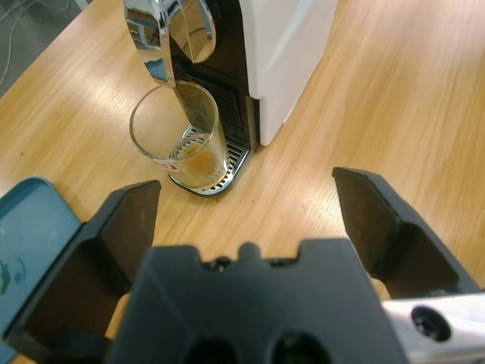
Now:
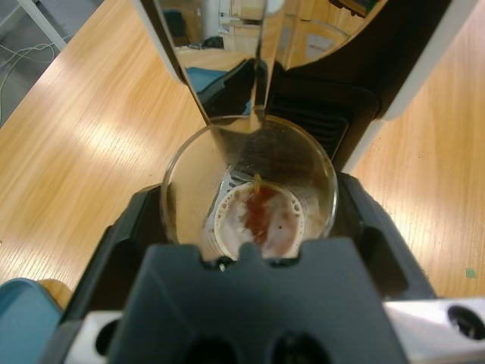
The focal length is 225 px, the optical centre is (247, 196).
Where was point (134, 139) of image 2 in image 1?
[130, 93]
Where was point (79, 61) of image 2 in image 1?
[95, 23]
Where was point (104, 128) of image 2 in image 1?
[109, 81]
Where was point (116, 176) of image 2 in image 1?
[113, 118]
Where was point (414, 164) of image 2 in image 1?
[320, 140]
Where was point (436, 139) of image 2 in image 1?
[341, 126]
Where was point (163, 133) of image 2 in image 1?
hidden
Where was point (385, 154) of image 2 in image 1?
[303, 131]
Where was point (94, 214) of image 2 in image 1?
[94, 143]
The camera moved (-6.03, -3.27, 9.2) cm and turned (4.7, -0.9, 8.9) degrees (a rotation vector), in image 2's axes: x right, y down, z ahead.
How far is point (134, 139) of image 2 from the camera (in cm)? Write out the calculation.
Match in image 1: (130, 93)
Lens distortion: small
Corrected for the turn = (130, 93) rotated by (-4.7, 0.9, -8.9) degrees = (125, 133)
Shift in x = 125 - 134 = -9 px, too small to triangulate
Depth ≈ 24.5 cm
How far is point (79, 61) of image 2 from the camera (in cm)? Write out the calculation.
Match in image 1: (95, 23)
Lens distortion: too large to triangulate
Depth ≈ 30.5 cm
